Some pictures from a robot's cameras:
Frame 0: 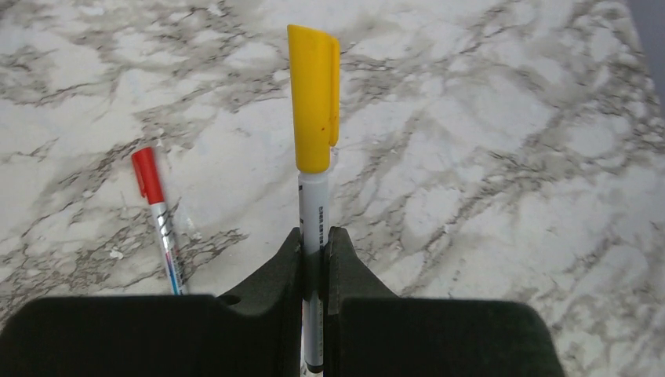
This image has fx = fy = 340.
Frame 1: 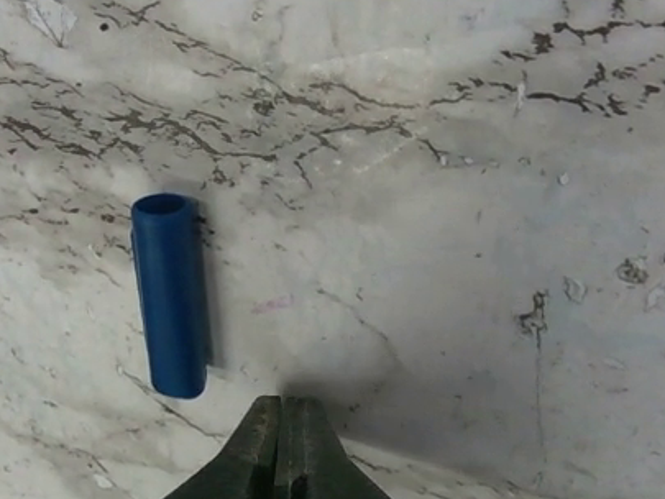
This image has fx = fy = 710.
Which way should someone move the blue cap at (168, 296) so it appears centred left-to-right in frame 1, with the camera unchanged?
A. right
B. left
A
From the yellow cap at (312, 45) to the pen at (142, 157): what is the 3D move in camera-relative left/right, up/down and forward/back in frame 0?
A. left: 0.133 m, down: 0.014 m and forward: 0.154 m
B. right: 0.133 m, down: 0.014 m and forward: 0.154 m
A
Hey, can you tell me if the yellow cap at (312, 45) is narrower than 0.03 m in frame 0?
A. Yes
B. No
A
